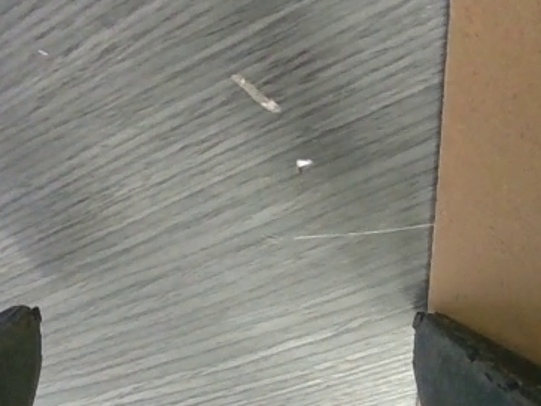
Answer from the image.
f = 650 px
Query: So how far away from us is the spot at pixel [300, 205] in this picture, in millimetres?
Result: 135 millimetres
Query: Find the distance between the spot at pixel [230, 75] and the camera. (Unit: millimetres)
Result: 119 millimetres
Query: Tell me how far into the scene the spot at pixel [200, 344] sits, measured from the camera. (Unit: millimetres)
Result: 163 millimetres
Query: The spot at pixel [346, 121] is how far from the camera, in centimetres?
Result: 12.3 centimetres
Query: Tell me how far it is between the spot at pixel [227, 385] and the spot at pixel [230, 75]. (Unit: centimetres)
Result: 9.1 centimetres
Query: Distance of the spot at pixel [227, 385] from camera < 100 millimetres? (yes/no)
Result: no
